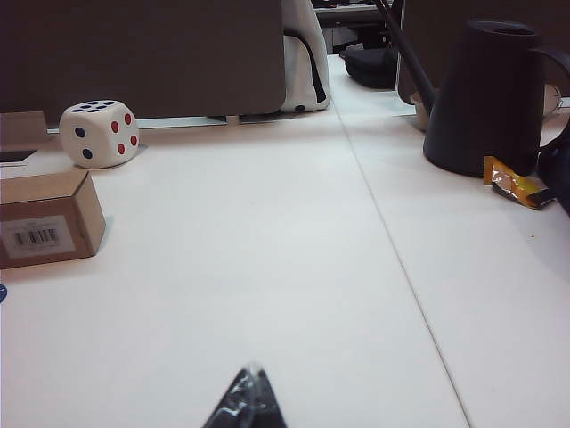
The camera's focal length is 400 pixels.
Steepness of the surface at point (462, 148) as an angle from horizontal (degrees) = 85
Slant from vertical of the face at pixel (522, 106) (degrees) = 9
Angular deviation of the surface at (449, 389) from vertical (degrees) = 90
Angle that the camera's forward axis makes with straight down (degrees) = 60
